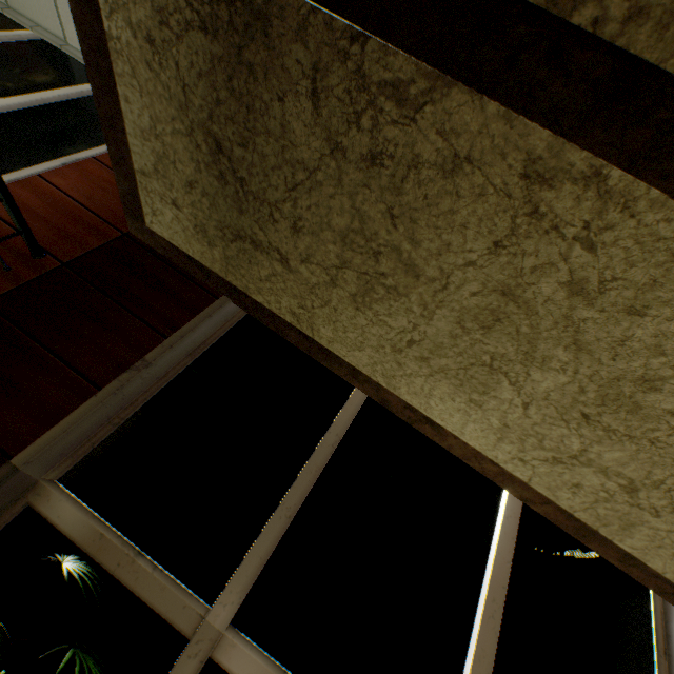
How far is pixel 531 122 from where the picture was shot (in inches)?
42.3

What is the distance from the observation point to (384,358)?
216cm

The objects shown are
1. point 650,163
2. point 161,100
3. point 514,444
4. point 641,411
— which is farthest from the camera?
point 514,444

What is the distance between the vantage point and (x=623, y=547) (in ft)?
7.02

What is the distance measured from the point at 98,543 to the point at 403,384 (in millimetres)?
1919

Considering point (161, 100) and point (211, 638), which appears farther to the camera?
point (161, 100)

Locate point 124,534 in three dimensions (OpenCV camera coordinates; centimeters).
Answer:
(-116, 108, 183)

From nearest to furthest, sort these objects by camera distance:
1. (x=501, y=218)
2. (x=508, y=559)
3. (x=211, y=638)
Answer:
1. (x=501, y=218)
2. (x=211, y=638)
3. (x=508, y=559)

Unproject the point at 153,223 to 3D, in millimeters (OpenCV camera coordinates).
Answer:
(-1381, -851, 2533)

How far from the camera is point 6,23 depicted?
173 inches

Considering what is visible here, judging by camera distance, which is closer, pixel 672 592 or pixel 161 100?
pixel 161 100

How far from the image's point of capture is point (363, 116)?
1.31 m

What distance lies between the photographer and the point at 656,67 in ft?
2.88

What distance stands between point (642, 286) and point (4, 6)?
24.0 feet

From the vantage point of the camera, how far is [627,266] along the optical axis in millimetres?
1187

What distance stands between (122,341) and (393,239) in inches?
74.3

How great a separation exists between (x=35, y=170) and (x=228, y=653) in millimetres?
3793

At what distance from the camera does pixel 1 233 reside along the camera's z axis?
2.46 m

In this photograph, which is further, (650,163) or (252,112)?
(252,112)

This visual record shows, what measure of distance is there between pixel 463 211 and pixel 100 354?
2.27m

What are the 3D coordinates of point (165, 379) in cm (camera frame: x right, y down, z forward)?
(-119, 30, 235)

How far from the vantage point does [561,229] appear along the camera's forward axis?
3.99 feet

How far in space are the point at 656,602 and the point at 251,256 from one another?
3.74 meters
